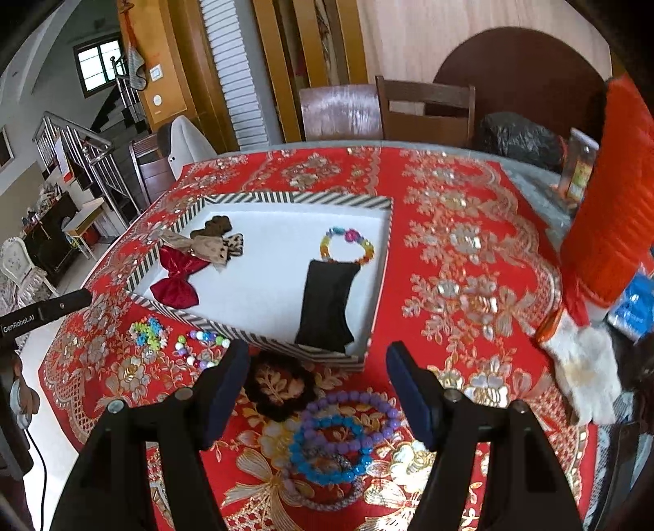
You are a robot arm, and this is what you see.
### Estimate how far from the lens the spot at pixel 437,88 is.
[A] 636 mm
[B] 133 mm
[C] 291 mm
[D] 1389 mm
[A]

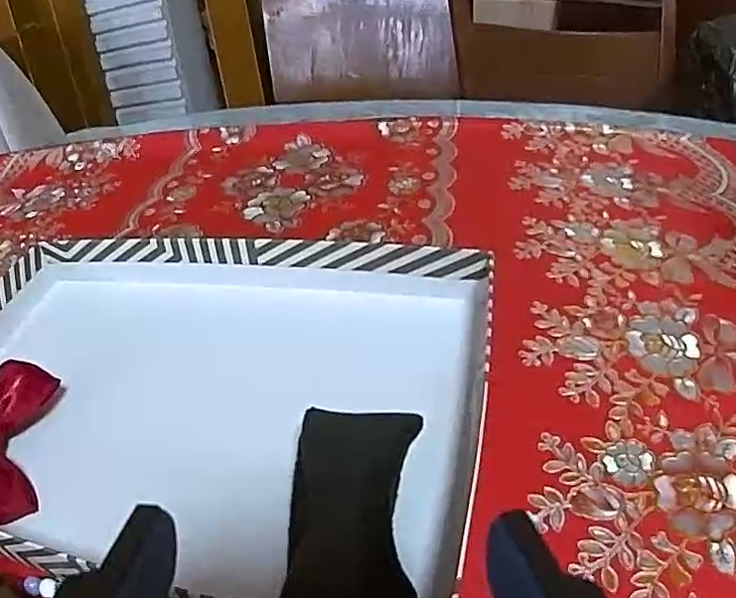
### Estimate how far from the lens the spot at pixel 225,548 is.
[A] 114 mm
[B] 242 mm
[B]

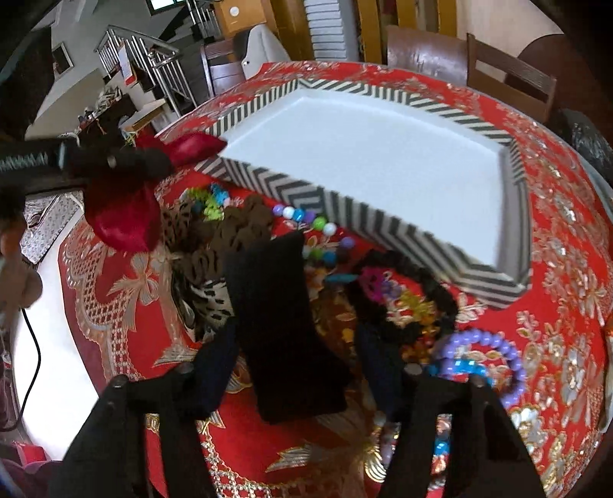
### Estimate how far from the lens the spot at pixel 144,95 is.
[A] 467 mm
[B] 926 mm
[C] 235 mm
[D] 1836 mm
[D]

